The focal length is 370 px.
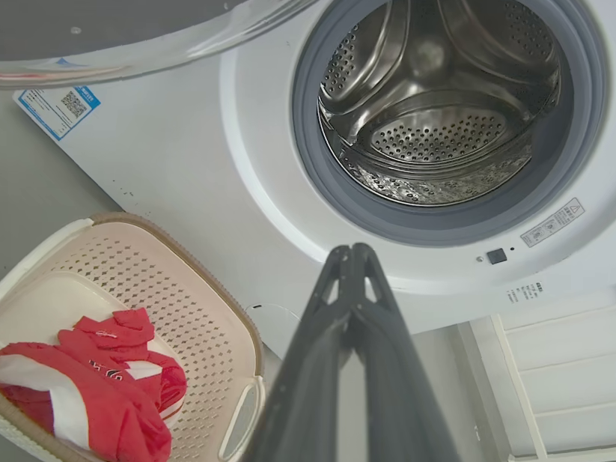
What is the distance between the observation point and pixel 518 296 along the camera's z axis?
494 millimetres

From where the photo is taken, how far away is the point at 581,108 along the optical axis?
1.135 feet

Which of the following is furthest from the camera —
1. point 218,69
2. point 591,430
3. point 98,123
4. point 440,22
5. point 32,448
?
point 591,430

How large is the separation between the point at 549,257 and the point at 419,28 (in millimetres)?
491

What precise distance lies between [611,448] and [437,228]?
5.580 ft

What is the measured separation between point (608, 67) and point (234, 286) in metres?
0.579

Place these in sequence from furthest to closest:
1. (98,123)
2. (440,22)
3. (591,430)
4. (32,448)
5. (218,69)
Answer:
(591,430)
(440,22)
(98,123)
(218,69)
(32,448)

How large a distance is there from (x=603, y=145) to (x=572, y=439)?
69.14 inches

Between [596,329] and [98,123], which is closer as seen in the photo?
[98,123]

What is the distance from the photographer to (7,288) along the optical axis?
0.327 meters

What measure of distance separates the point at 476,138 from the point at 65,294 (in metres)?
0.760

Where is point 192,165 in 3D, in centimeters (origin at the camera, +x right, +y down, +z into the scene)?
(-14.9, -8.5, 50.5)

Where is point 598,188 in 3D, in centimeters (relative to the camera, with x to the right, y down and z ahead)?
(34.1, -5.1, 39.0)

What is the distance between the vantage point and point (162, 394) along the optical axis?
0.518 meters

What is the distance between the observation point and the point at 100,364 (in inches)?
17.00

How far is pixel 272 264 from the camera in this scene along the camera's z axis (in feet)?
1.899

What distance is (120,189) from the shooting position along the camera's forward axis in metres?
0.566

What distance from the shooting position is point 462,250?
49.7 cm

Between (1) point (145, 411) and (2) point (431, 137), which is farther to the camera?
(2) point (431, 137)

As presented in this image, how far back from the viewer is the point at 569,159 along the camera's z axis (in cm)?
38.1

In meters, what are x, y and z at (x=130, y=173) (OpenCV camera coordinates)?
(-0.242, -0.079, 0.542)

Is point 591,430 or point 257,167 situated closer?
point 257,167

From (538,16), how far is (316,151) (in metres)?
0.275
